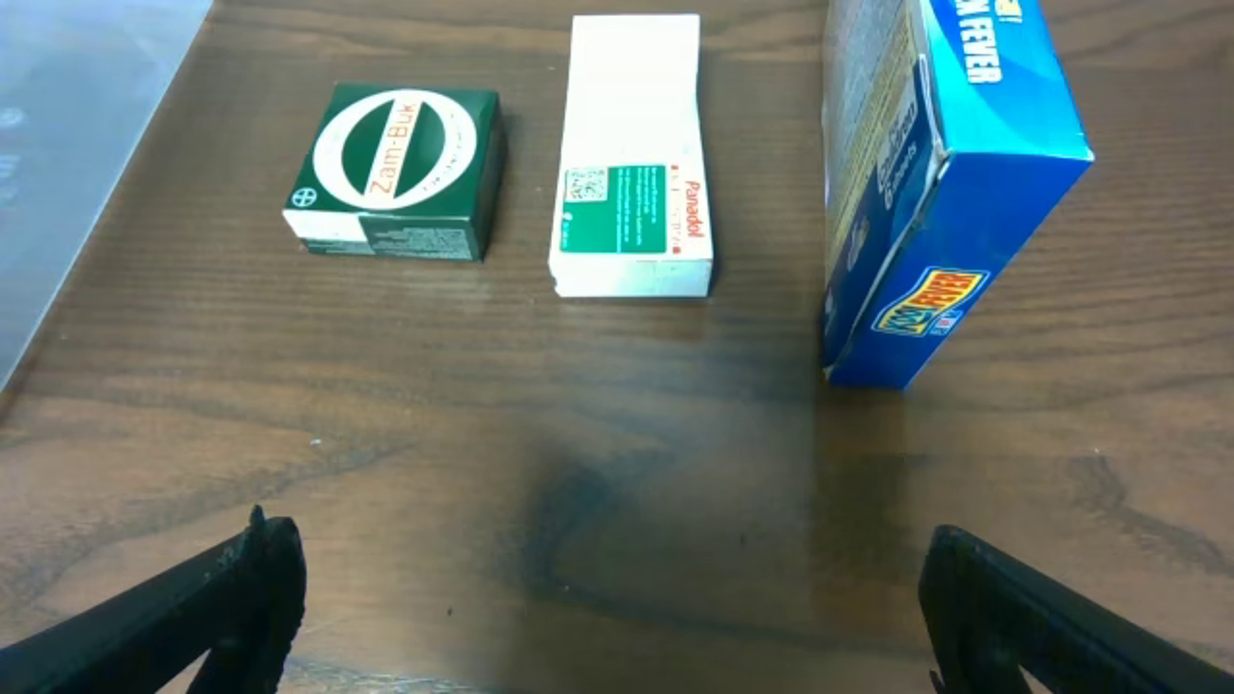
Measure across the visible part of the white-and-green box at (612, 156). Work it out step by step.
Actual size ≈ 4.7 cm
Edges: (562, 156), (702, 156)
Apparent size = 702 - 562 = 140 px
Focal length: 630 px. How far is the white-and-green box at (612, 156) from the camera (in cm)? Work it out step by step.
Depth = focal length * actual size / apparent size = 630 * 4.7 / 140 = 21.1 cm
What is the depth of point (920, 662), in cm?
16.3
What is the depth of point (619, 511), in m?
0.182
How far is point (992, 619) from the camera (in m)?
0.078
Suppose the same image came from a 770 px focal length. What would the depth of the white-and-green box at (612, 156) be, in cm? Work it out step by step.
Depth = focal length * actual size / apparent size = 770 * 4.7 / 140 = 25.9 cm
